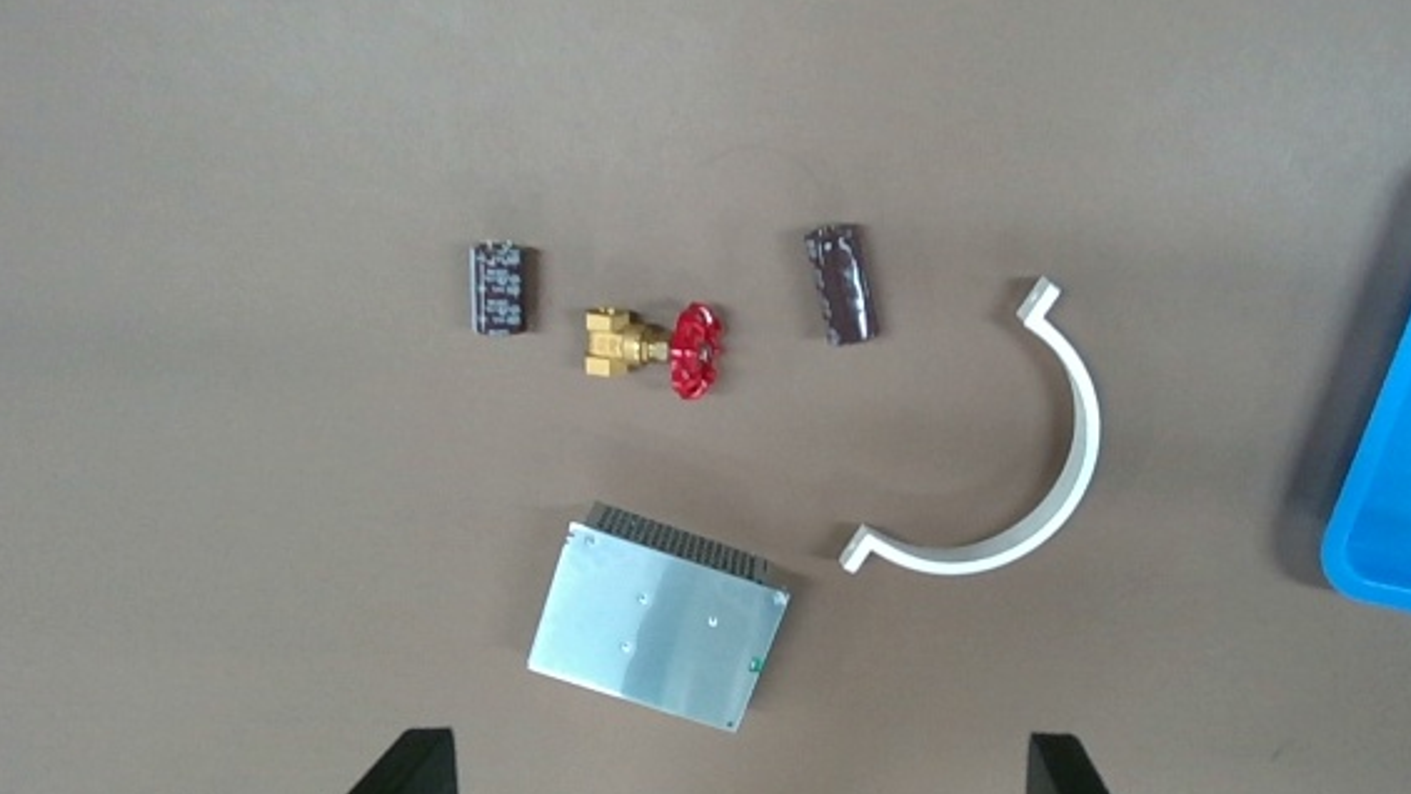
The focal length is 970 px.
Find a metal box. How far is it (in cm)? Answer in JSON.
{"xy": [663, 615], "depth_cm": 55.4}
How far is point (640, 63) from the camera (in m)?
0.508
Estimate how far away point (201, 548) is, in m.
0.582
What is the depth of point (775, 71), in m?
0.510
